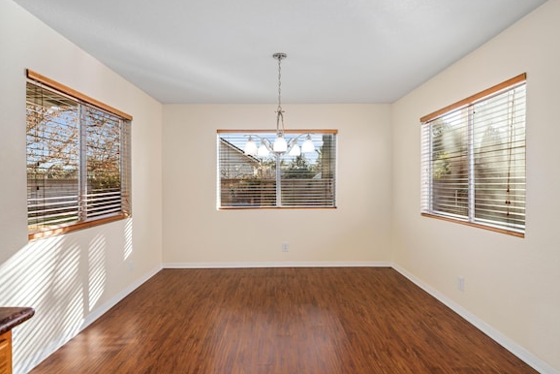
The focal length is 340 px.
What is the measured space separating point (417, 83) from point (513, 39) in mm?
1628

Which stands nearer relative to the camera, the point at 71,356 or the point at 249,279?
the point at 71,356

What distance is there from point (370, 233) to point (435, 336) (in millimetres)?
2491

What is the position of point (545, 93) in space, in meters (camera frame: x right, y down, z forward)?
(1.86, -0.65, 2.33)

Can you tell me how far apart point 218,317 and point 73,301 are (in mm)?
1301

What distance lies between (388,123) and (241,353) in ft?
13.4

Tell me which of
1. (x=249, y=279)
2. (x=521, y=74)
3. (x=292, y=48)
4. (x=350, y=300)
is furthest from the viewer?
(x=249, y=279)

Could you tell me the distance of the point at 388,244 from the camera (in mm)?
5336

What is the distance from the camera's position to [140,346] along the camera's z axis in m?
2.76

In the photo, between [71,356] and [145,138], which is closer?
[71,356]

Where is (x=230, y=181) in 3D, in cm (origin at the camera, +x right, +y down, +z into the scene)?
(-80, -9, 537)

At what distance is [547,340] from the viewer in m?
2.31

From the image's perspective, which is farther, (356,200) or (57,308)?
(356,200)

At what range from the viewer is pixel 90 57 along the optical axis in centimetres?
326

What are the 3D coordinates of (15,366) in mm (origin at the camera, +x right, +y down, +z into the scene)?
(-1786, 1216, 2277)

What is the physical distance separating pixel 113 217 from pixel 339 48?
298cm

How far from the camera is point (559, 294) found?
2217 mm

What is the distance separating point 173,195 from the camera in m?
5.26

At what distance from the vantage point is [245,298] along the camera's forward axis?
3882mm

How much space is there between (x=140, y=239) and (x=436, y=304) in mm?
3705

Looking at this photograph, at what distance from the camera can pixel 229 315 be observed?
3400mm

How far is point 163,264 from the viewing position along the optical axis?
5.27m

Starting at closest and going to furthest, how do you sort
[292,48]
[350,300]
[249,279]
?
[292,48] < [350,300] < [249,279]
